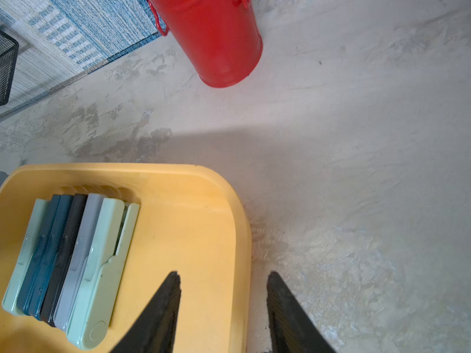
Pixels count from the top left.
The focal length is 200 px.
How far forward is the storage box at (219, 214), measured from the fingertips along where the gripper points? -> 10.9 centimeters
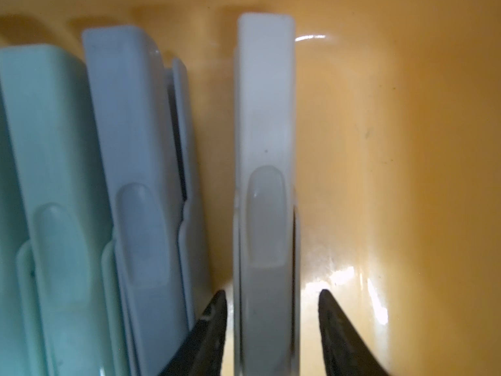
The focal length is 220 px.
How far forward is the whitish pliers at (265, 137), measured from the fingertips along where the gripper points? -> 0.8 centimeters
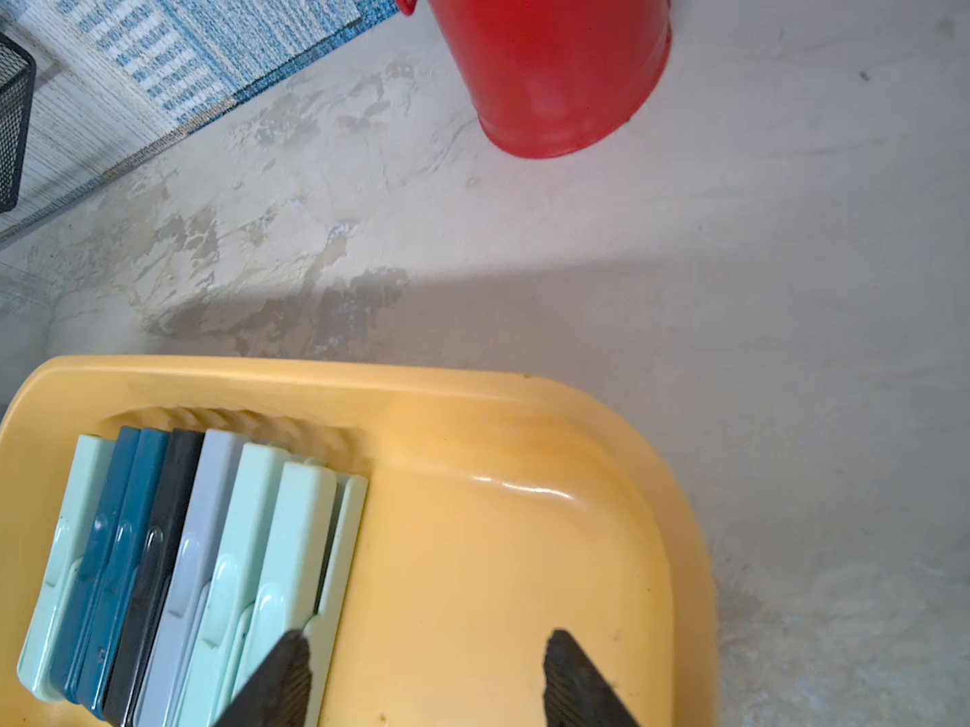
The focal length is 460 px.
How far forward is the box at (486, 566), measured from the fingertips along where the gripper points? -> 7.9 centimeters
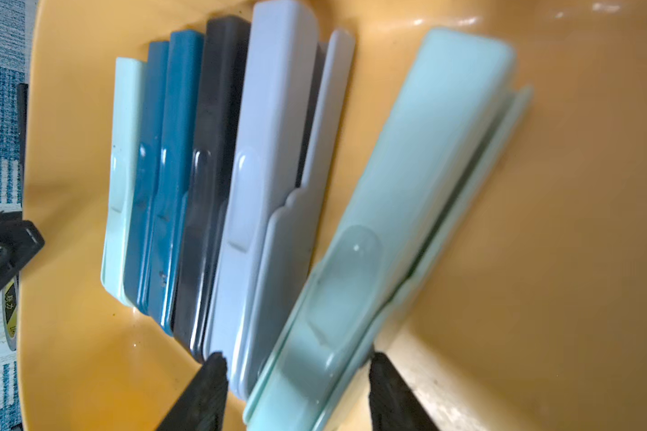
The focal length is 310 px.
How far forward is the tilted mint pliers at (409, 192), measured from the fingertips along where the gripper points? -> 0.8 centimeters
